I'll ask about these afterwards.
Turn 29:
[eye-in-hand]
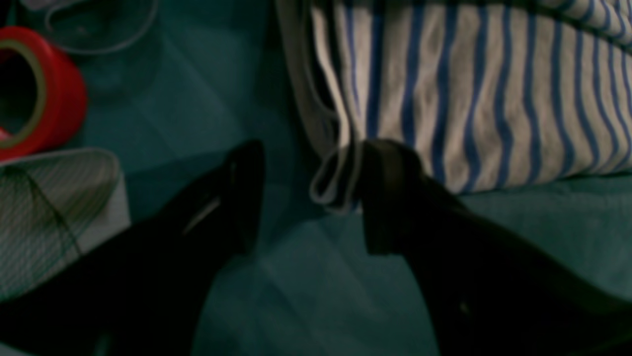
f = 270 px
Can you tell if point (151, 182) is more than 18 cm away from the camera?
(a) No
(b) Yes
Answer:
a
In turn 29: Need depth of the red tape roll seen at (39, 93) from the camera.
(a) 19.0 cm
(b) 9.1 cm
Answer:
b
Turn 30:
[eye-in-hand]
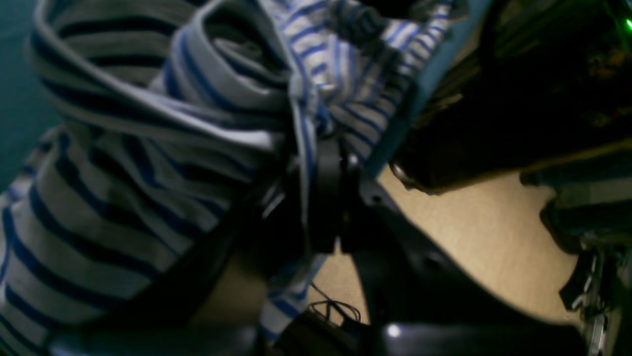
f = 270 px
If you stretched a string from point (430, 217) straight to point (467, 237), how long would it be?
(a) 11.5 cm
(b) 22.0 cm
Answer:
b
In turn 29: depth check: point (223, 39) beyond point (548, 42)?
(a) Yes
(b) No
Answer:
b
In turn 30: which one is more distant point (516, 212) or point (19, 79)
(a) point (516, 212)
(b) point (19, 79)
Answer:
a
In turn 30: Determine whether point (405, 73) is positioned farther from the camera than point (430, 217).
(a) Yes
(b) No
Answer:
b
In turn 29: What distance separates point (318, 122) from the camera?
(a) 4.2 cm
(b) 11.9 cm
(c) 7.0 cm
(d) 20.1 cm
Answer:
b
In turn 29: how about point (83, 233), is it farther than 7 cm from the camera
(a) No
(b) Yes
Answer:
b
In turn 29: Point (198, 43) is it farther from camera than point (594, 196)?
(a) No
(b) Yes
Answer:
a
